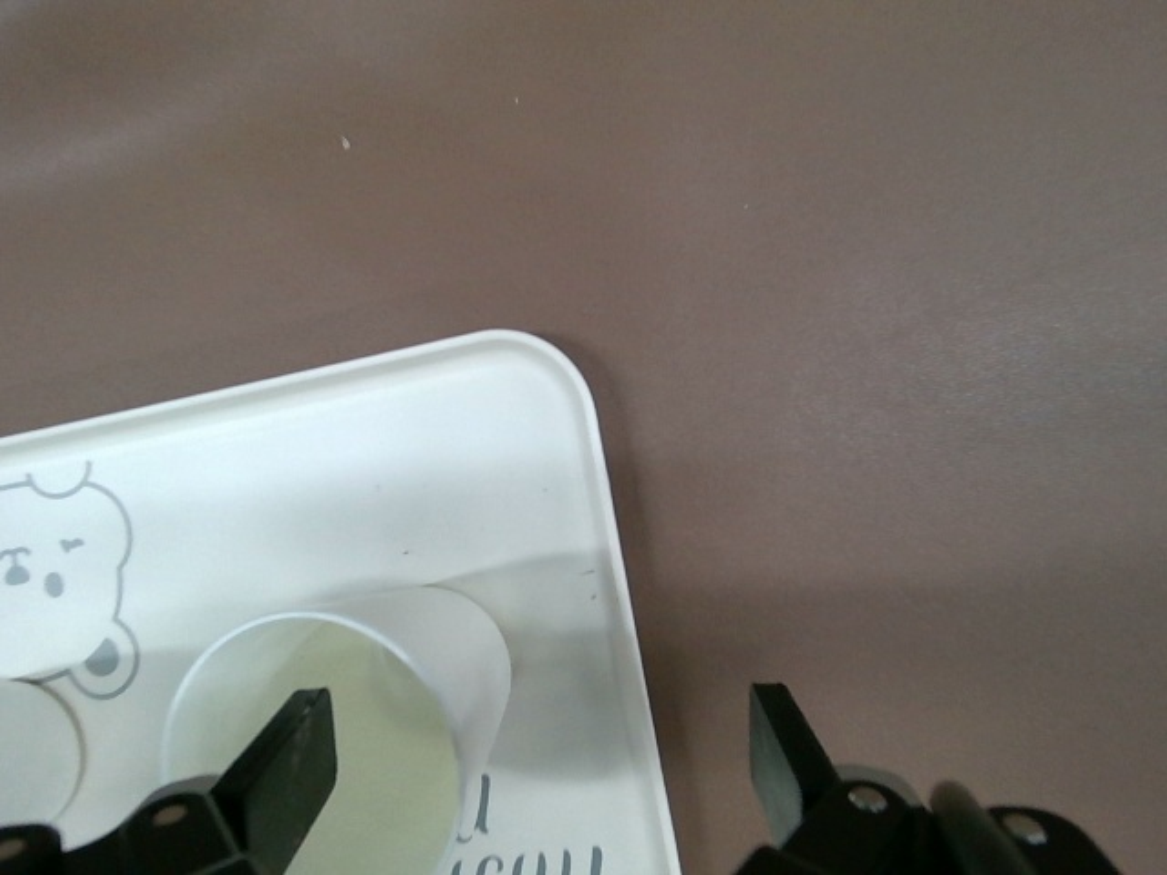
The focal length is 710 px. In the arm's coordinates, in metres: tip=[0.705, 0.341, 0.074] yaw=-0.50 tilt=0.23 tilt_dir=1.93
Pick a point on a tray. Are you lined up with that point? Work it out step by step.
Tray: pixel (434, 463)
Where the gripper would land: (591, 624)
Gap right in the image ~ -0.054 m
Gap up in the image ~ 0.055 m
Image right, in the arm's axes = (cos(yaw), sin(yaw)) = (cos(-0.50), sin(-0.50)) = (0.878, -0.479)
Image up, in the arm's axes = (-sin(yaw), cos(yaw)) = (0.479, 0.878)
Move = gap right * image right + gap up * image up = -0.054 * (0.878, -0.479) + 0.055 * (0.479, 0.878) = (-0.021, 0.074) m
Target = tip + move = (0.705, 0.341) + (-0.021, 0.074) = (0.684, 0.415) m
Distance to move = sqrt((-0.021)**2 + 0.074**2) = 0.077 m
Lined up (within 0.02 m)? 0.077 >= 0.02, so no
